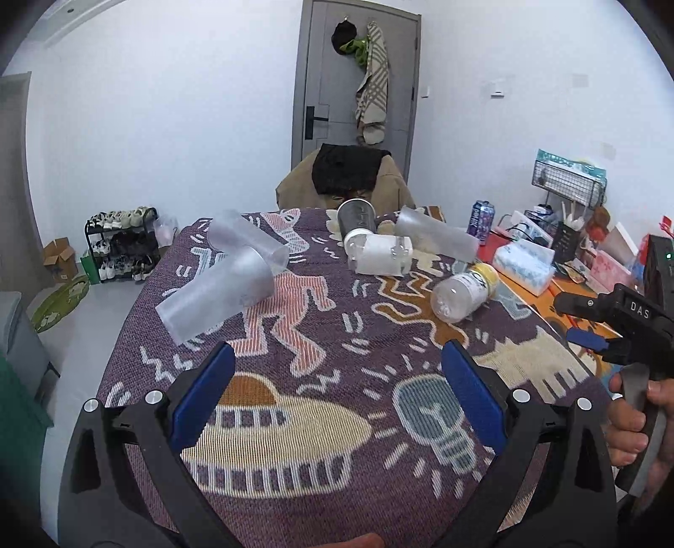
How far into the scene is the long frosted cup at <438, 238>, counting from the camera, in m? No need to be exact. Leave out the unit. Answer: 0.53
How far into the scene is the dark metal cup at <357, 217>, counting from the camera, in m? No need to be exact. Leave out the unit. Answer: 0.52
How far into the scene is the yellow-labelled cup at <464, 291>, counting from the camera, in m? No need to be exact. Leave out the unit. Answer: 0.33
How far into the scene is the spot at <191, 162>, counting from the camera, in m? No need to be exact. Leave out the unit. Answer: 1.49
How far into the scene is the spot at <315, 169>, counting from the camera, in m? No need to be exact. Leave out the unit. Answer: 1.08
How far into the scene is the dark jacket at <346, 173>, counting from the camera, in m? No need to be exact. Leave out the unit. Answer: 1.05
